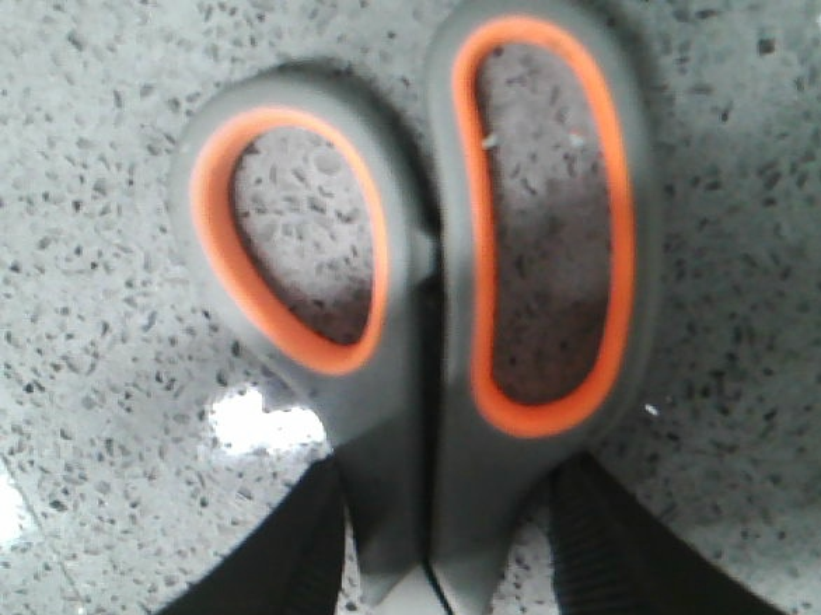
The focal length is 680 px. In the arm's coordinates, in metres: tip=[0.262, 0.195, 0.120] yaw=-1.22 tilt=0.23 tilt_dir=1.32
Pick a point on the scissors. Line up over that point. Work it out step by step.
Scissors: pixel (437, 463)
Going straight down, the gripper lands at: (457, 508)
Offset right in the picture ≈ -0.003 m
Offset up in the picture ≈ 0.007 m
Picture right, in the arm's axes = (cos(yaw), sin(yaw)) = (cos(-1.22), sin(-1.22)) = (0.344, -0.939)
Picture up, in the arm's axes = (-sin(yaw), cos(yaw)) = (0.939, 0.344)
Move = offset right * picture right + offset up * picture up = -0.003 * (0.344, -0.939) + 0.007 * (0.939, 0.344) = (0.006, 0.005) m
Goal = tip + move = (0.262, 0.195) + (0.006, 0.005) = (0.268, 0.200) m
Length of the move = sqrt(0.006^2 + 0.005^2) = 0.008 m
Lined up to begin with (within 0.02 m)? 0.008 < 0.02, so yes
